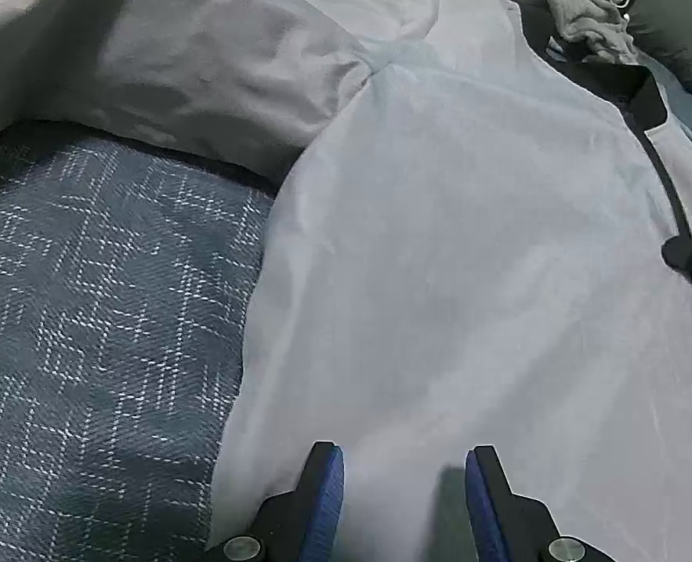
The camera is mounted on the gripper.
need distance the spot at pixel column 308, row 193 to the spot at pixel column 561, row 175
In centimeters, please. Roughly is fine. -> Close to 14 centimeters.
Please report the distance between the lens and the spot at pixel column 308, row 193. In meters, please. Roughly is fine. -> I'd say 0.15 meters.
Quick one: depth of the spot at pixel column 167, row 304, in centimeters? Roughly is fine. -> 13 centimeters.
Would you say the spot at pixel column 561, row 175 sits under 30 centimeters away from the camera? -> Yep.
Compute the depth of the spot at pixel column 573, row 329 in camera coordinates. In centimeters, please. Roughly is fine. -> About 17 centimeters.
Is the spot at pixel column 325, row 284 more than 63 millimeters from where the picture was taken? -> Yep.
